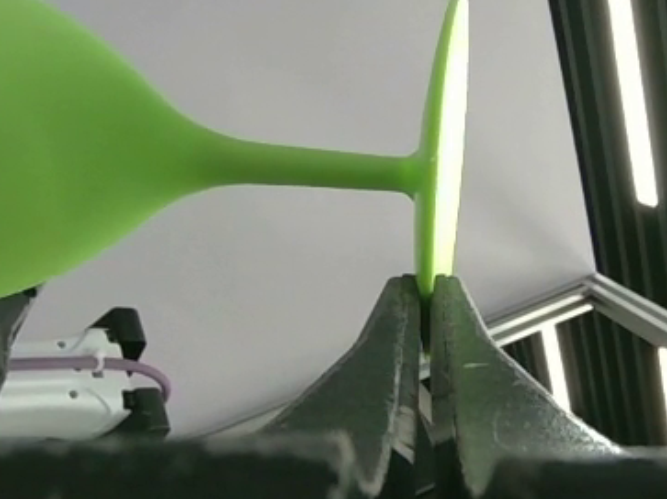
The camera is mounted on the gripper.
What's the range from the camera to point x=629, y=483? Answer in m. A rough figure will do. approximately 0.03 m
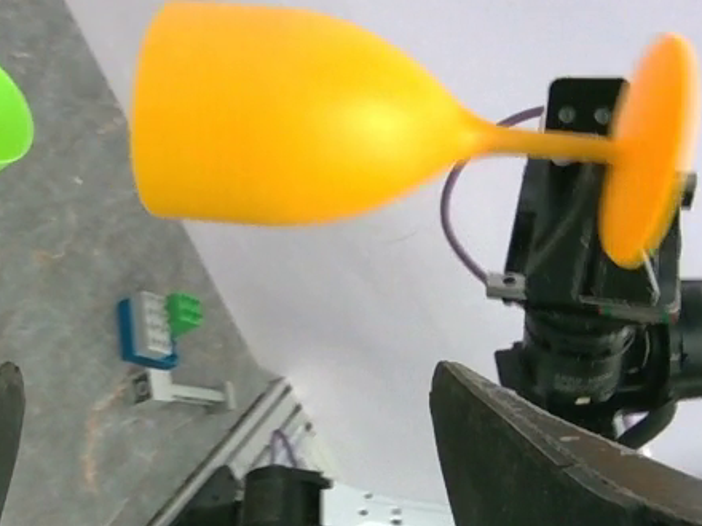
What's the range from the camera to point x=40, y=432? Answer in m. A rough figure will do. approximately 0.54 m
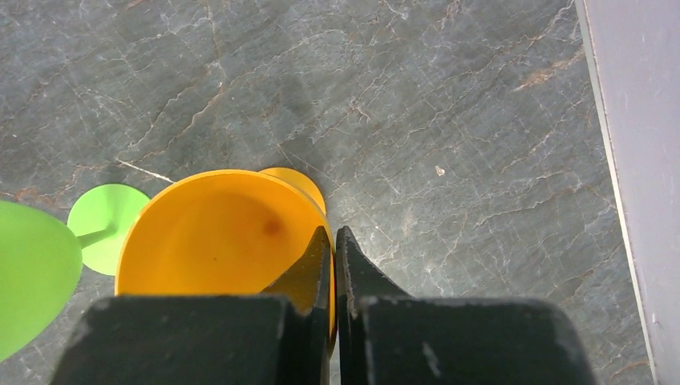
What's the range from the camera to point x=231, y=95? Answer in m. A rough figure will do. approximately 0.28 m
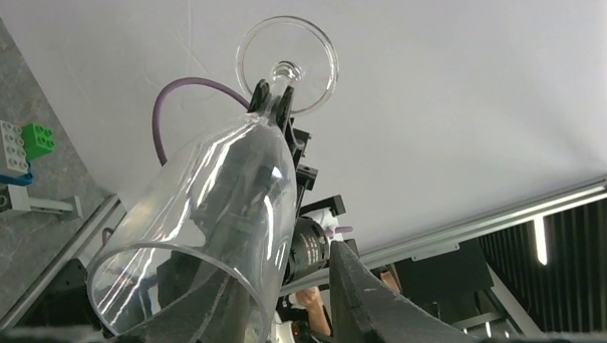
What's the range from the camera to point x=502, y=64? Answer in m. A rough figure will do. approximately 0.76 m
